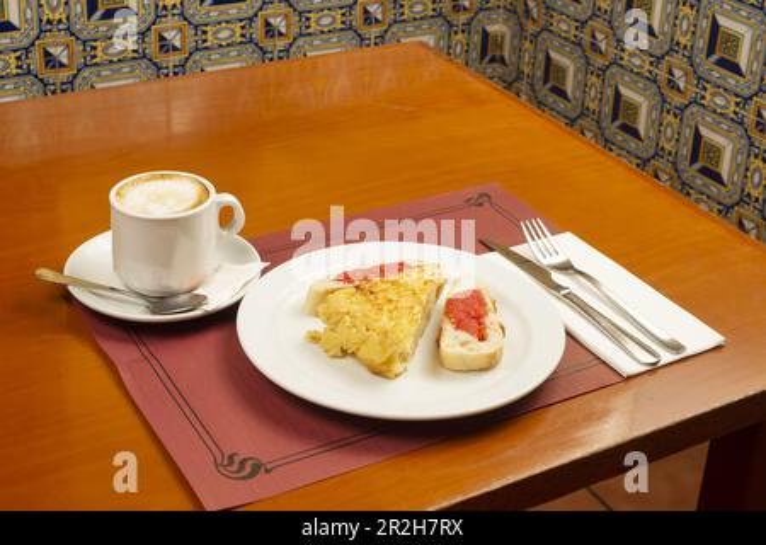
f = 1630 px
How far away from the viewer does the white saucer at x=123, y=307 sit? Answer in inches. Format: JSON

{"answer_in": 50.2}

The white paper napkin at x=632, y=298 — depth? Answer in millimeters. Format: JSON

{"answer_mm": 1310}

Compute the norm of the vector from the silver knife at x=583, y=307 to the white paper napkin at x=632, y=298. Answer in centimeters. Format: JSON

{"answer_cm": 4.6}

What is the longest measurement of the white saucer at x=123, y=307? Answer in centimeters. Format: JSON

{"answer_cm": 15.7}

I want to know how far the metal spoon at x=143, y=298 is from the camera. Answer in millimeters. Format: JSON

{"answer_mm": 1286}

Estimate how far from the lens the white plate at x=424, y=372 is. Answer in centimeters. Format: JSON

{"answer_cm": 121.0}

